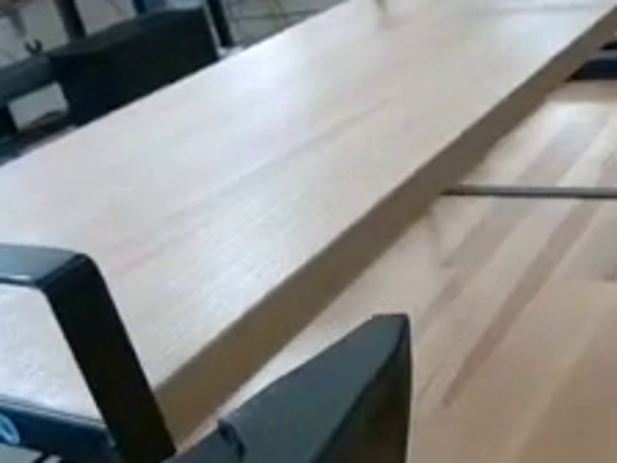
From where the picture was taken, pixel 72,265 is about 0.172 m away.
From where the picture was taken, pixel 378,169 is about 0.266 m away.
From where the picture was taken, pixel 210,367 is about 0.199 m away.
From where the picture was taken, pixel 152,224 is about 0.275 m away.
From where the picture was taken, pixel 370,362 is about 0.091 m away.
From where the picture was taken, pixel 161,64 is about 3.506 m away.
